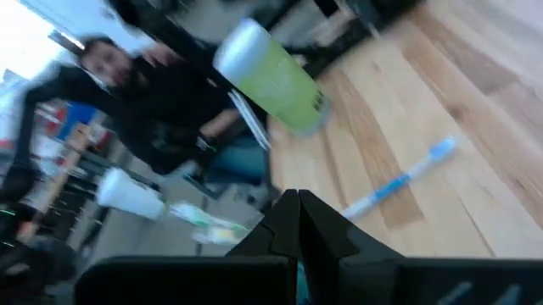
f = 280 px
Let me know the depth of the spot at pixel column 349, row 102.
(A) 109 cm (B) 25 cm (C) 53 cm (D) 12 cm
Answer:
C
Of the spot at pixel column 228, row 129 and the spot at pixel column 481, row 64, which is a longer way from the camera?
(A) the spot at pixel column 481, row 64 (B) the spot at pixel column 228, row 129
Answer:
B
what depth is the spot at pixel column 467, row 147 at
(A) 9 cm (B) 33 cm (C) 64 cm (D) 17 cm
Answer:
B
